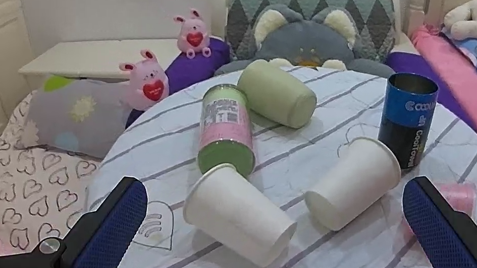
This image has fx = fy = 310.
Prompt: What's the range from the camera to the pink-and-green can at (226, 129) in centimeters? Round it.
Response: 34 cm

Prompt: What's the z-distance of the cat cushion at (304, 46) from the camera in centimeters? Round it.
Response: 106 cm

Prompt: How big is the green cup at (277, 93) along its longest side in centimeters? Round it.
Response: 12 cm

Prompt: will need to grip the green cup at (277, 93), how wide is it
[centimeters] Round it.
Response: 7 cm

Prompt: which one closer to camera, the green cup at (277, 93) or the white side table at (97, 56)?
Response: the green cup

